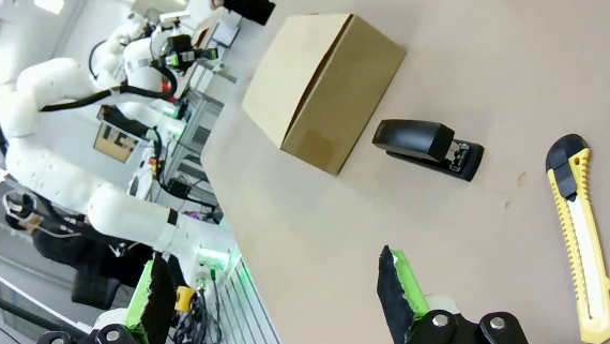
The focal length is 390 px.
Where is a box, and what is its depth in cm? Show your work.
Location: (328, 68)
Endpoints: (281, 149), (356, 17)
Size in the image = √((356 - 281)² + (149 - 17)²) = 152 px
Physical size ≈ 18.2 cm
Depth = focal length · physical size / size in the image = 390 · 18.2 / 152 = 46.7 cm
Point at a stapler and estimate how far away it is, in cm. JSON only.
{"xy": [423, 143], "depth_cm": 30.4}
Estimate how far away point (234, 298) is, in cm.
90.0
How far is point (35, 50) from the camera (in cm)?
423.9
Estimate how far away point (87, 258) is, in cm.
256.2
